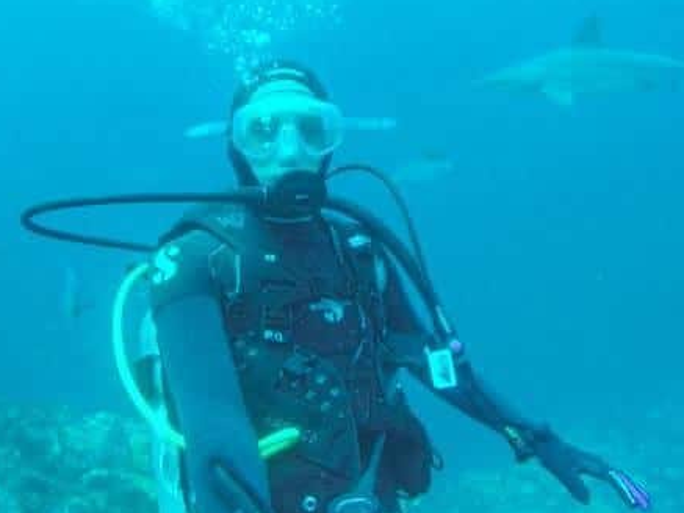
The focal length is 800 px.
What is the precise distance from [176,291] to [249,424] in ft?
1.83

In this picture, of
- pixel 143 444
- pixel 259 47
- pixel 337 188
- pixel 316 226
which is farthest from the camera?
pixel 337 188

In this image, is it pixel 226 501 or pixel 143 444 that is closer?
pixel 226 501

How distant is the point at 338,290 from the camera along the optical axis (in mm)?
3083

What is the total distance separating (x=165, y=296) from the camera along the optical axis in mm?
2664

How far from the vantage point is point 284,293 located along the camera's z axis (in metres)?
2.91

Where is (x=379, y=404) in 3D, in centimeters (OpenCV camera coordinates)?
(14, 56, 302)

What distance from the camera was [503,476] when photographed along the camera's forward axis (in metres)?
15.4

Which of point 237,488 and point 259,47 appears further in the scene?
point 259,47

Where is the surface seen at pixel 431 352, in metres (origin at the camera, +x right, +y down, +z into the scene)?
(0.36, 0.39, 3.27)

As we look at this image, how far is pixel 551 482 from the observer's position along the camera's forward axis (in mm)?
14720

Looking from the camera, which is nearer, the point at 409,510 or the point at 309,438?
the point at 309,438

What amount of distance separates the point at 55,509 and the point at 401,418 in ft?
14.4

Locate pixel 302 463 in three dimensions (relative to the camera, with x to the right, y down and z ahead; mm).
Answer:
(-133, 699, 2697)

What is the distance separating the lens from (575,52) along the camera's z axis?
13.0 metres

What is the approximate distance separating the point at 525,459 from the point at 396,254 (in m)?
0.98

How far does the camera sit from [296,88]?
3.47 m

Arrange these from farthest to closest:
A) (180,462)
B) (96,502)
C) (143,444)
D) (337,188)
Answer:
(337,188)
(143,444)
(96,502)
(180,462)

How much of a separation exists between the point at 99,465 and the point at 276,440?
5716 millimetres

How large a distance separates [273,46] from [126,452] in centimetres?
5768

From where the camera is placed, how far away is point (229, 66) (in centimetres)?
7154

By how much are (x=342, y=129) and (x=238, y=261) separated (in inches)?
32.3

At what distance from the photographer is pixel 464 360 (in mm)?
3322
